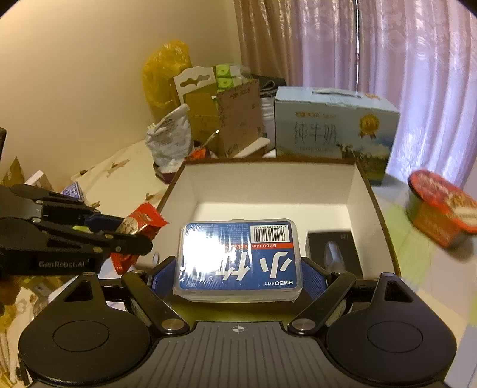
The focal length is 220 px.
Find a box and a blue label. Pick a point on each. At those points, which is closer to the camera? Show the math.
Box: pixel (330, 123), depth ≈ 40.8 cm
Blue label: pixel (232, 255), depth ≈ 12.9 cm
Comparison: 12.9 < 40.8
Answer: blue label
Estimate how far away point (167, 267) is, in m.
0.119
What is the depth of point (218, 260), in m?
0.127
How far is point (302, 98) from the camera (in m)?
0.402
